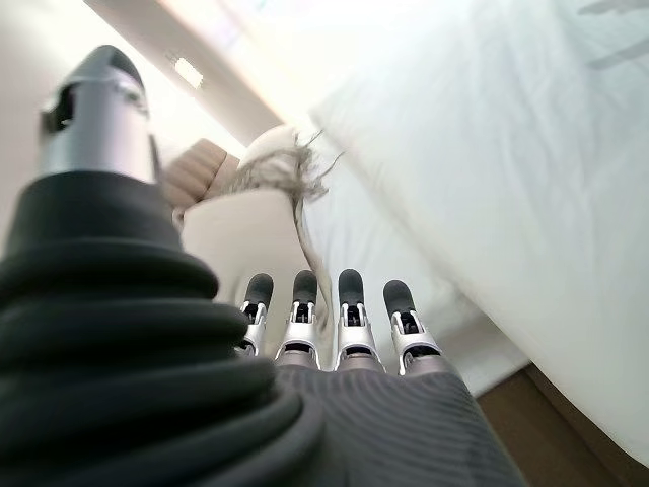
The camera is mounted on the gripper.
Looking at point column 374, row 321 and point column 349, row 78, what sits nearer the lens is point column 374, row 321.
Measured in 3D, the distance from point column 349, row 78 to point column 261, row 171 is forty-one centimetres.
Point column 288, row 272 lies at roughly sixty centimetres from the camera.
As the crow flies, point column 572, row 467 to point column 288, row 272 is forty-four centimetres.
In this photo, of point column 460, row 321 and point column 261, row 171, the more distant one is point column 261, row 171.
Point column 433, row 314 and point column 460, row 321 sit about four centimetres from each other.
Seen from the camera, point column 572, row 467 lies at a depth of thirty-seven centimetres.
